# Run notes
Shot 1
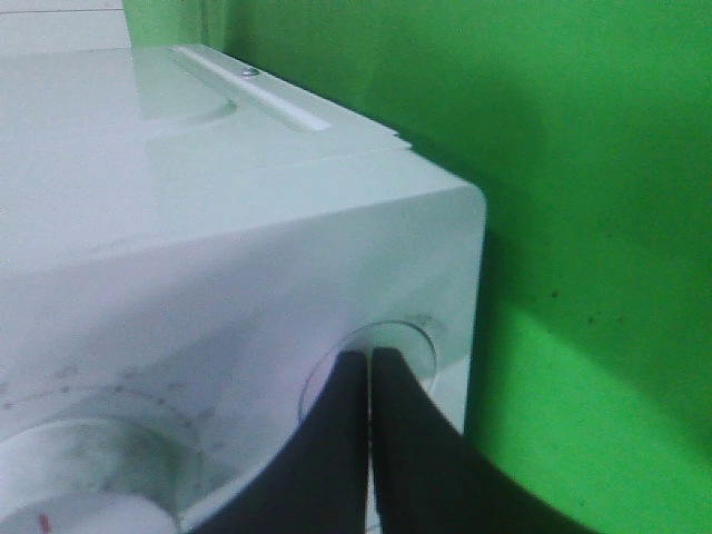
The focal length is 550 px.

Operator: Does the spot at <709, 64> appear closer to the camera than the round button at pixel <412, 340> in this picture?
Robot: yes
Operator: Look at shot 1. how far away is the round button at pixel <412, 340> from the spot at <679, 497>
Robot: approximately 6.0 centimeters
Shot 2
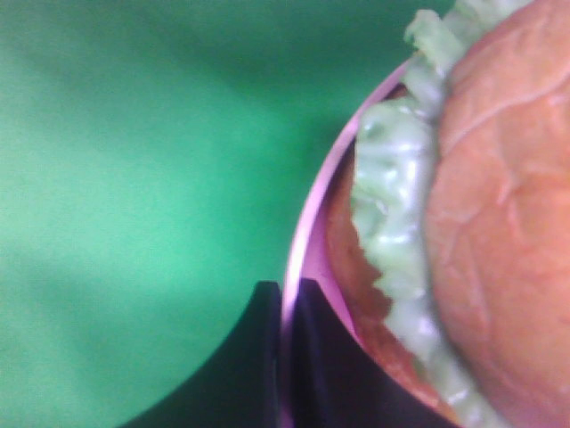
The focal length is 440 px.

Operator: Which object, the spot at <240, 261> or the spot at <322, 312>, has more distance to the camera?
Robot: the spot at <240, 261>
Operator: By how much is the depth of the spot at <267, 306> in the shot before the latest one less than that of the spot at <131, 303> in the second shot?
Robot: 6.1 centimeters
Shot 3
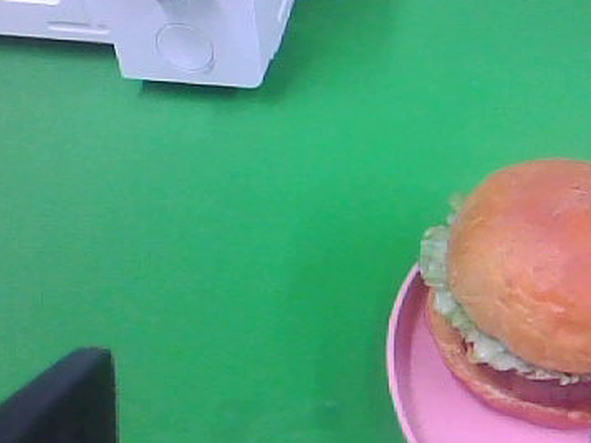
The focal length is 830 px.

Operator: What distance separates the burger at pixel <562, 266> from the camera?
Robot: approximately 30.6 centimeters
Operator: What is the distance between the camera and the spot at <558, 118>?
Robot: approximately 49.9 centimeters
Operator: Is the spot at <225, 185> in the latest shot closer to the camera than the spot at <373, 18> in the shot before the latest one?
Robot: no
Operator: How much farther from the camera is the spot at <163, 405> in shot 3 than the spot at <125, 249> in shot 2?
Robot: 22.6 centimeters
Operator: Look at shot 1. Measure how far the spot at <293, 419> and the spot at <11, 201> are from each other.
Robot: approximately 6.9 centimeters
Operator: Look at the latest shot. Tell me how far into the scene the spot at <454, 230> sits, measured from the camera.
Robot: approximately 35.0 centimeters
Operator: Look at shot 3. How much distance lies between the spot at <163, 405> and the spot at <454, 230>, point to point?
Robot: approximately 15.6 centimeters
